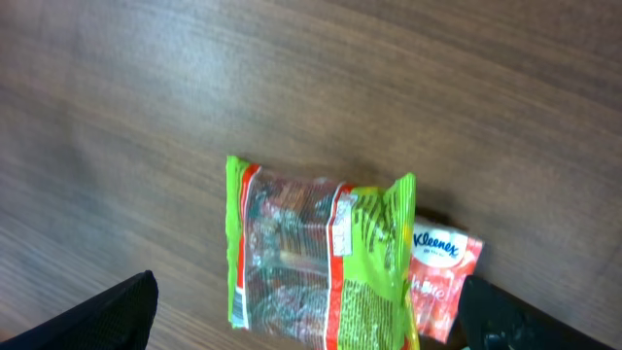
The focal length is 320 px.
Along the gripper's pointing direction, how far is the fingertip plane from the green packet at (321, 229) (inches)? No need to be exact.
=> 4 inches.
